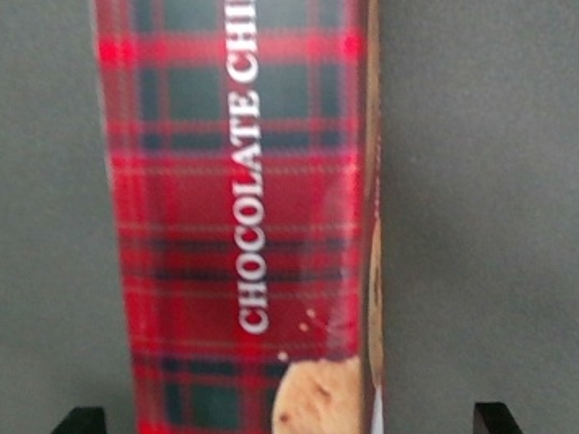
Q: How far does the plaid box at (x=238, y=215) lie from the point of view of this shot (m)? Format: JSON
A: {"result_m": 0.104}
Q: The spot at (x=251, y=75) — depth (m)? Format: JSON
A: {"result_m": 0.099}
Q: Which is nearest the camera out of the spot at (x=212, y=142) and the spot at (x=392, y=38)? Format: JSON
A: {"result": "spot at (x=212, y=142)"}
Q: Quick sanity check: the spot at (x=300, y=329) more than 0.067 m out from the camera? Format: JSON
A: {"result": true}
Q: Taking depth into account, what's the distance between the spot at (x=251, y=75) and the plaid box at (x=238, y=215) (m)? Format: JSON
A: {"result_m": 0.023}
